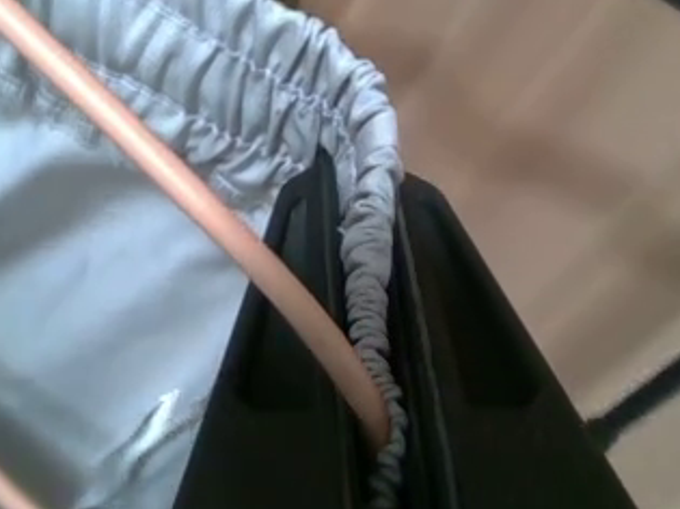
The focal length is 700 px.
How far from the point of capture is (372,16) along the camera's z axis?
70.0 centimetres

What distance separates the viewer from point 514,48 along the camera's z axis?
0.695 m

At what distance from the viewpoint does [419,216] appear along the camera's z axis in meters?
0.122

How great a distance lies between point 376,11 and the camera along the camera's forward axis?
69.5 cm

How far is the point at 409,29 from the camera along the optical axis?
2.304 feet
